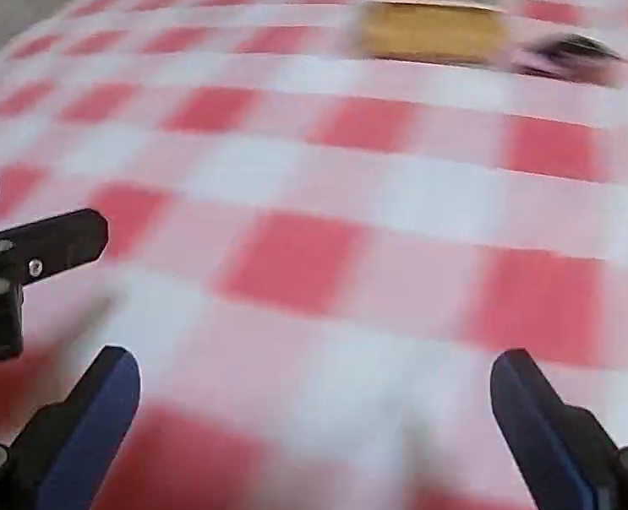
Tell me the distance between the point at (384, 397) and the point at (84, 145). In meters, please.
0.270 meters

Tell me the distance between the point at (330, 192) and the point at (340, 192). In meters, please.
0.006 meters

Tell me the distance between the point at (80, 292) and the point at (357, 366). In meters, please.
0.138 meters

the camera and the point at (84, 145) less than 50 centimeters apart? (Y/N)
Y

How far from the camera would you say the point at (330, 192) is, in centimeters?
Somewhere near 26.3 centimeters.

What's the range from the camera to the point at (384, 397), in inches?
That's 7.1 inches.

